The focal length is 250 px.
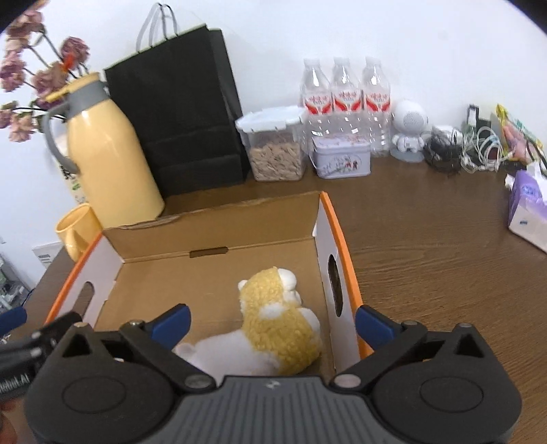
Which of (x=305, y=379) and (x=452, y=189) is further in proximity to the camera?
(x=452, y=189)

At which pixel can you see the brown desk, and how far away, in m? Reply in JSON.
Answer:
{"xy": [427, 239], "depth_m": 0.309}

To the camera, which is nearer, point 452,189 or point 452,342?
point 452,342

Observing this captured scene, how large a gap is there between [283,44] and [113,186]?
0.439 m

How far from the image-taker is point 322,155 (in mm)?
444

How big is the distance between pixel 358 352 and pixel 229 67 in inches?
20.53

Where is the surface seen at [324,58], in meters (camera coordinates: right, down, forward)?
(0.106, -0.395, 0.423)

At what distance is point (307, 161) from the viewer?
48.8 centimetres

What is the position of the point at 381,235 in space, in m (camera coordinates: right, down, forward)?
(0.148, -0.014, 0.330)

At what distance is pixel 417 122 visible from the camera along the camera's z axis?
0.433 m

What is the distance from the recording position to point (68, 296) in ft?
0.798

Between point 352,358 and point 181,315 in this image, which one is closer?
point 181,315

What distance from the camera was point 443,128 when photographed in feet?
1.462

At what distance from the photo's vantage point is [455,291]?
0.239 meters

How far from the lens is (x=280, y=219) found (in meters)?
0.323

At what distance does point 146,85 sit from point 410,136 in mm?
567

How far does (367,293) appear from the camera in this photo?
0.868 feet

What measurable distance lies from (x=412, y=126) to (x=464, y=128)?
18.4 centimetres
